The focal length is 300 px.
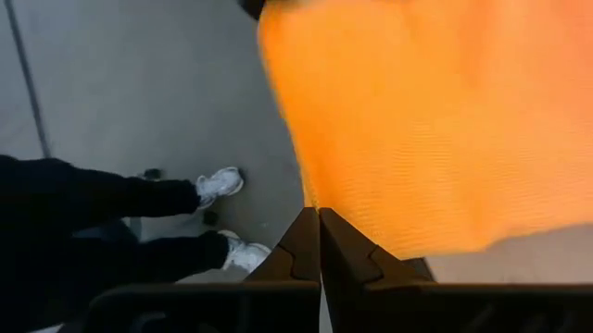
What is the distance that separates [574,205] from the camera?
0.469 ft

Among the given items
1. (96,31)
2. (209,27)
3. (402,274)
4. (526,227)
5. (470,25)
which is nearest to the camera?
(402,274)

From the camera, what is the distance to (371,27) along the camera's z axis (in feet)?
0.577

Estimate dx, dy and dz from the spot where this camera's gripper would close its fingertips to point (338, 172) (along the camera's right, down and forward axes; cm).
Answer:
(1.1, -1.6, 4.0)

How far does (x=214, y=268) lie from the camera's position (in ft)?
3.450

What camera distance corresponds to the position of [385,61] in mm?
171

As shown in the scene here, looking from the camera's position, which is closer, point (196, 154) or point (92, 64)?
point (196, 154)

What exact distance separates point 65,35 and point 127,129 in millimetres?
737

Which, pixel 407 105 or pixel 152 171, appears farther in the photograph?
pixel 152 171

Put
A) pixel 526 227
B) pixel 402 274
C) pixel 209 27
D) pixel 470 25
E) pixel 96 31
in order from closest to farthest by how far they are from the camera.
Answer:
pixel 402 274 → pixel 526 227 → pixel 470 25 → pixel 209 27 → pixel 96 31

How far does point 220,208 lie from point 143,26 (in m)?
0.942

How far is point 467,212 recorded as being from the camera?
0.146 m

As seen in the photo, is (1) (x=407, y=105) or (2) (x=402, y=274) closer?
(2) (x=402, y=274)

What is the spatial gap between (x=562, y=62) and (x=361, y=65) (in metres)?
0.104

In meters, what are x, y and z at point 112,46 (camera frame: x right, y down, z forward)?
(-0.906, -0.604, 1.478)

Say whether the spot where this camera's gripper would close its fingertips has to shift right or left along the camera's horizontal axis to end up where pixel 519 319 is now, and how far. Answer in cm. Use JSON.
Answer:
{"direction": "right", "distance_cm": 1.7}

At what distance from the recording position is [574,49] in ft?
0.511

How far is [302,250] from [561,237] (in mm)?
158

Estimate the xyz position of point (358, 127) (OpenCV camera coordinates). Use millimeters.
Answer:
(34, -22, 160)

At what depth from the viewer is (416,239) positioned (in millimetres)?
139

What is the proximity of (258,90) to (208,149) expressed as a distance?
0.327m

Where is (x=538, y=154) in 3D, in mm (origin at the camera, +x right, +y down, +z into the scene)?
(124, -7, 152)

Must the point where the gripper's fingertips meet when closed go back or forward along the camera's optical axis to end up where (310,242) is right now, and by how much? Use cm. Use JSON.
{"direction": "back", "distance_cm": 3.2}

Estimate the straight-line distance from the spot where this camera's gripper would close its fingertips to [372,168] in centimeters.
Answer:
5.3

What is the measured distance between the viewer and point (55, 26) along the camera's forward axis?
166.6 centimetres

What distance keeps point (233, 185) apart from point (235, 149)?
0.521 feet

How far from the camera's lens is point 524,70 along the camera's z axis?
162 mm
